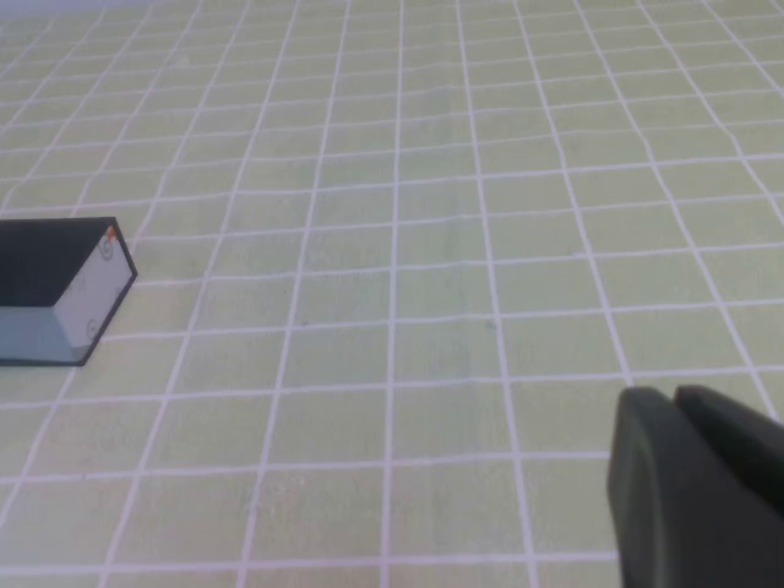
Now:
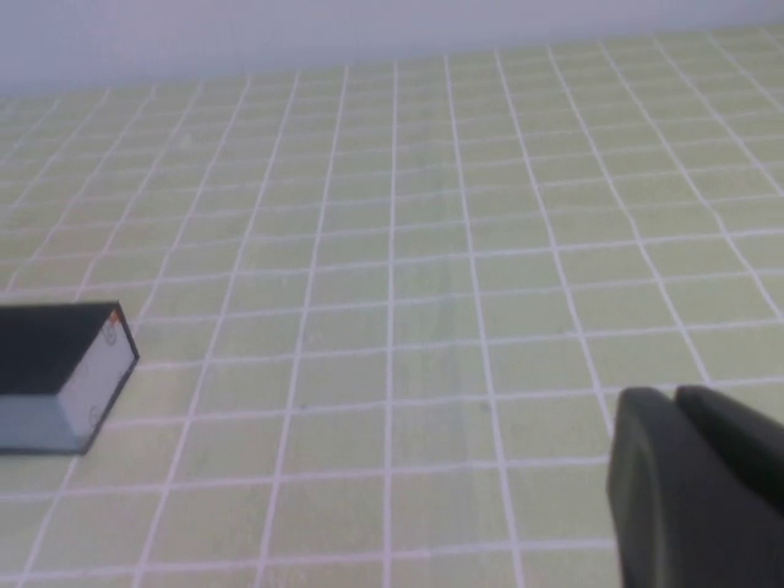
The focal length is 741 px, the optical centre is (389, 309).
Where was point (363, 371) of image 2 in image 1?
[365, 290]
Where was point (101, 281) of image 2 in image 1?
[97, 199]
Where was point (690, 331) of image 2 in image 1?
[703, 252]
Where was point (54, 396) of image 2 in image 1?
[50, 308]
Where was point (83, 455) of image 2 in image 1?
[81, 366]
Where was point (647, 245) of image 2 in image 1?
[661, 167]
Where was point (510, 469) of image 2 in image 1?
[513, 384]
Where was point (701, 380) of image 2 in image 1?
[712, 299]
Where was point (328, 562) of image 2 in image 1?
[329, 472]
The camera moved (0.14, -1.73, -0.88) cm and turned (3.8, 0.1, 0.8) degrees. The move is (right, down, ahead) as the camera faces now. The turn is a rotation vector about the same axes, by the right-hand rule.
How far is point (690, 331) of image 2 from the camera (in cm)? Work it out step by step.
In image 1: (703, 252)
Lens distortion: small
Corrected for the turn = (703, 252) rotated by (-3.8, -0.1, -0.8) degrees = (700, 297)
Shift in y = 297 - 331 = -34 px
Pixels from centre = 297 - 309 = -12 px
Depth = (focal length * move down - pixels from centre * move ahead) / shift = (741 * (-1.73) - (-12) * (-0.88)) / (-34) = (-1281.93 - 10.56) / (-34) = -1292.49 / (-34) = 38.0 cm
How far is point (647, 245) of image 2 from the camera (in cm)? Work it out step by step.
In image 1: (661, 167)
Lens distortion: small
Corrected for the turn = (661, 167) rotated by (-3.8, -0.1, -0.8) degrees = (655, 214)
Shift in y = 214 - 245 = -31 px
Pixels from centre = 214 - 309 = -95 px
Depth = (focal length * move down - pixels from centre * move ahead) / shift = (741 * (-1.73) - (-95) * (-0.88)) / (-31) = (-1281.93 - 83.6) / (-31) = -1365.53 / (-31) = 44.0 cm
